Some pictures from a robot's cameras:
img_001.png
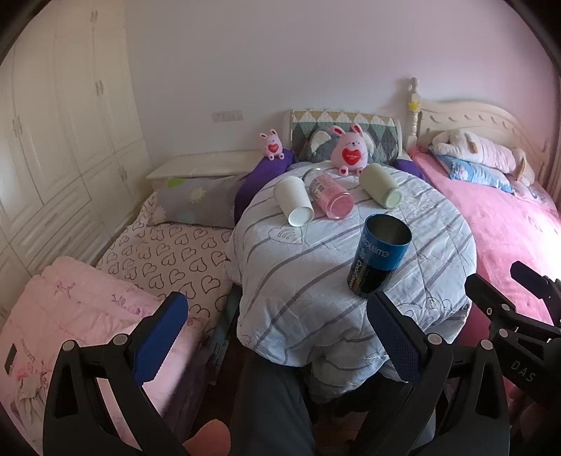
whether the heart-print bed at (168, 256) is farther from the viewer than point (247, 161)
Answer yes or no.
no
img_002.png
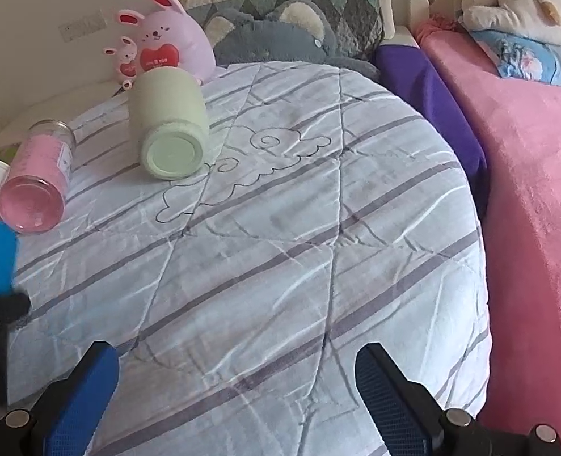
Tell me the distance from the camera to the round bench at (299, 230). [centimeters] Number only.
23.1
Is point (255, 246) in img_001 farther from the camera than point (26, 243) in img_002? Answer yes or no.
yes
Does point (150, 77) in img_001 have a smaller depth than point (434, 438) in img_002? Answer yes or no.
no
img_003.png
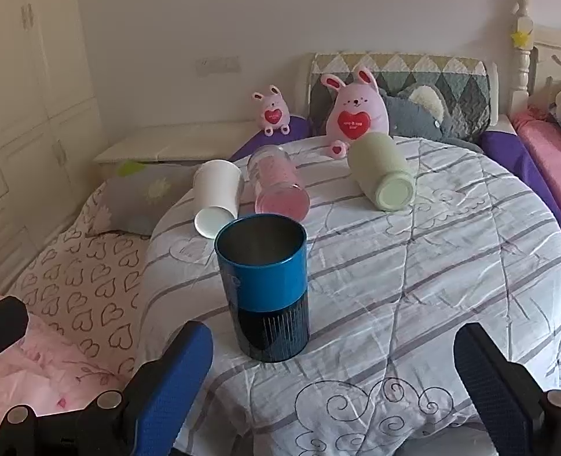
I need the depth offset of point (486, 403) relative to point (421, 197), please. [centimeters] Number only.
-39.6
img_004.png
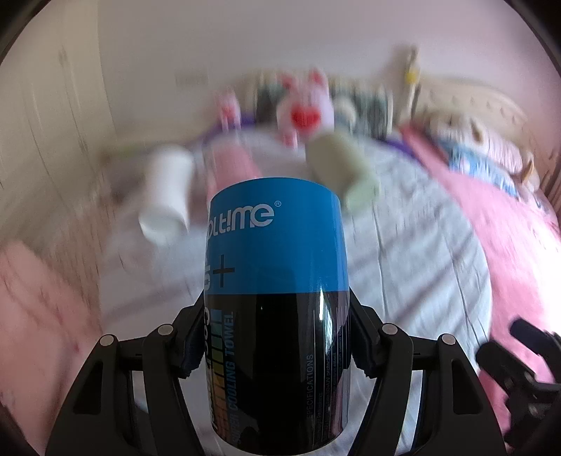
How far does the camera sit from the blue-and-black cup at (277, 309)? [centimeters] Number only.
6.7
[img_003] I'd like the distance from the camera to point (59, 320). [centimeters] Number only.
99.8
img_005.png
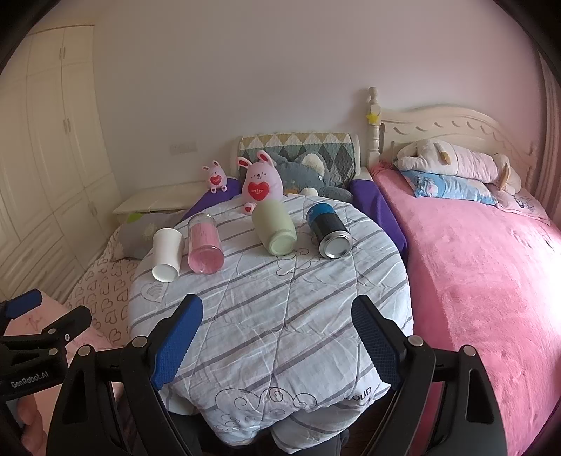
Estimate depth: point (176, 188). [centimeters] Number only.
158.4
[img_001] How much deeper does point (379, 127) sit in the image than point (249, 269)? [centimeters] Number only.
70.4
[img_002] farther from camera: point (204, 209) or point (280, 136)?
point (280, 136)
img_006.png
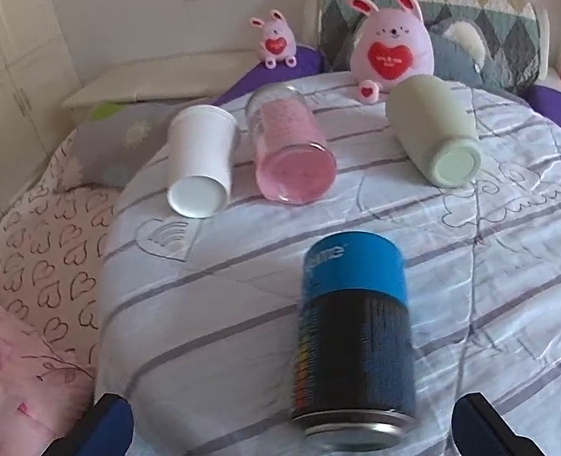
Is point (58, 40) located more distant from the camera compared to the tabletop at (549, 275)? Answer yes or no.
yes
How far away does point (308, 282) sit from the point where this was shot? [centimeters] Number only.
21.9
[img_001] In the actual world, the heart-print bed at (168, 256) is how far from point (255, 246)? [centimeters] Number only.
81.5
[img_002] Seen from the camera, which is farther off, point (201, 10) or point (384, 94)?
point (201, 10)
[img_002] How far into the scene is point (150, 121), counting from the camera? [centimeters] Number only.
26.6
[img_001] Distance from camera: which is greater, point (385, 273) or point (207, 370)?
point (207, 370)
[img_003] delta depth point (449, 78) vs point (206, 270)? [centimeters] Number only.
68.6
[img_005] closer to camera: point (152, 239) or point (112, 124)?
point (152, 239)
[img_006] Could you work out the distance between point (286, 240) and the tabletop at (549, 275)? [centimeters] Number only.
21.7
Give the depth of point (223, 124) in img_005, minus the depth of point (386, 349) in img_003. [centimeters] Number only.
101.7
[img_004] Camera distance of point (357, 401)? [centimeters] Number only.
11.5
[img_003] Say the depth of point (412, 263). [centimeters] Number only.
36.2
